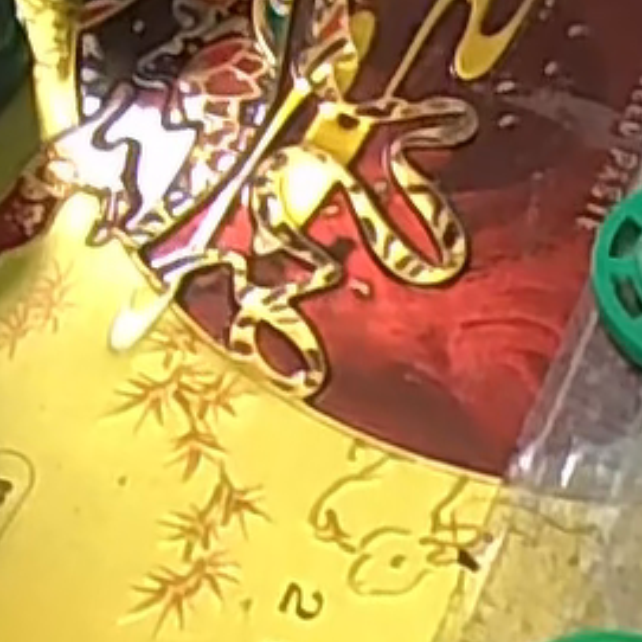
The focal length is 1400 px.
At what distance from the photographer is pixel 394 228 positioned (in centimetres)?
17.5

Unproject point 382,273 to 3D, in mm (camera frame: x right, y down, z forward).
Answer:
(7, -6, 171)

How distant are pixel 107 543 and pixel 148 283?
0.03 meters

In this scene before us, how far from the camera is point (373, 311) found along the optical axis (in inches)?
6.64

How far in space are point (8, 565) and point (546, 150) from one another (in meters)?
0.08

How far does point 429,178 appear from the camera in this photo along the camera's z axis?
0.585 feet

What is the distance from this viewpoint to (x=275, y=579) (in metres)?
0.15

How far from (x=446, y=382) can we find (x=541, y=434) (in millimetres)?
13

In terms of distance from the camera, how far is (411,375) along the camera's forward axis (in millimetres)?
164

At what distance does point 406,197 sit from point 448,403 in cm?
3.0

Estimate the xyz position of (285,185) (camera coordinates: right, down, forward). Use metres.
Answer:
(-0.005, -0.017, 0.181)

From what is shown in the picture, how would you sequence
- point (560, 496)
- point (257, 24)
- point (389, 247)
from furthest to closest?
point (257, 24), point (389, 247), point (560, 496)

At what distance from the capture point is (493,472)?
0.16 metres

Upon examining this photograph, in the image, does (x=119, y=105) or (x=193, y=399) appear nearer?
(x=193, y=399)

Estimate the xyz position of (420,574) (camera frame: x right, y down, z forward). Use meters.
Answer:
(0.011, 0.026, 0.151)

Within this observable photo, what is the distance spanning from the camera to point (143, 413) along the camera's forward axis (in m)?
0.16

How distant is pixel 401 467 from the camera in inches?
6.17

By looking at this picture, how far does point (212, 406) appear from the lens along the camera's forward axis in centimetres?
16.3

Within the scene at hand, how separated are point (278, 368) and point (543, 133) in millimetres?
48

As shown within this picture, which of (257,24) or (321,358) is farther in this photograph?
(257,24)

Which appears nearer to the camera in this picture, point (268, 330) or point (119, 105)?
point (268, 330)

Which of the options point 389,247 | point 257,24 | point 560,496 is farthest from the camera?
point 257,24
